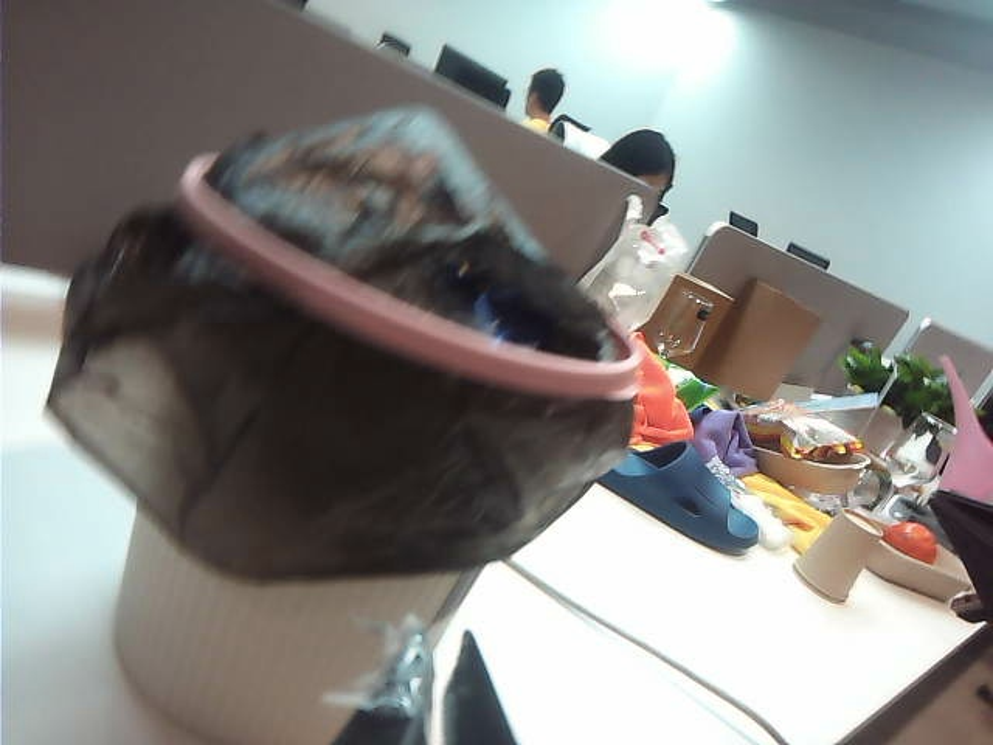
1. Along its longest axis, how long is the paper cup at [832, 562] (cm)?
11.0
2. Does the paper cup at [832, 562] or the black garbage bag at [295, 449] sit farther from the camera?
paper cup
